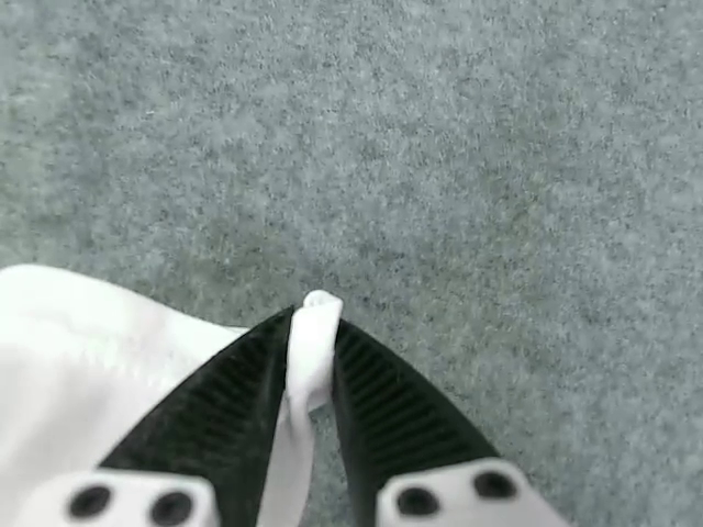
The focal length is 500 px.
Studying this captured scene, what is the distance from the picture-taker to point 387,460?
0.086 m

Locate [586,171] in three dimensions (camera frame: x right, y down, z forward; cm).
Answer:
(9.6, -3.4, 20.0)

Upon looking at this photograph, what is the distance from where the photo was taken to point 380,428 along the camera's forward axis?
3.70 inches

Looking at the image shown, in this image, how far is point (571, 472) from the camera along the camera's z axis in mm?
180

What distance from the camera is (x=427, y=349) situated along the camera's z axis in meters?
0.178

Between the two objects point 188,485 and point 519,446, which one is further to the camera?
point 519,446

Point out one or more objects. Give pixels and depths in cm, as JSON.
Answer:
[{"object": "white shirt", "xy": [99, 352], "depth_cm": 14.5}]

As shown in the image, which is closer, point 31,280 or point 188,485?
point 188,485

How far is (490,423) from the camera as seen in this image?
178 mm

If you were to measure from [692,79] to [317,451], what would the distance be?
0.713 feet

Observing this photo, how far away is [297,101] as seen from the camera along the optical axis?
0.181 metres

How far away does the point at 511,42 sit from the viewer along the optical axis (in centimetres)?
20.1

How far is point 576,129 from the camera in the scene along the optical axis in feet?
0.659

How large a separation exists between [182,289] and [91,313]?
2.7 centimetres

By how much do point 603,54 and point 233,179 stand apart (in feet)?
0.527

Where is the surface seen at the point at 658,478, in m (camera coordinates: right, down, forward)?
(0.117, 0.083, 0.186)

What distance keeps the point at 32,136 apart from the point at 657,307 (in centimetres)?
23.3
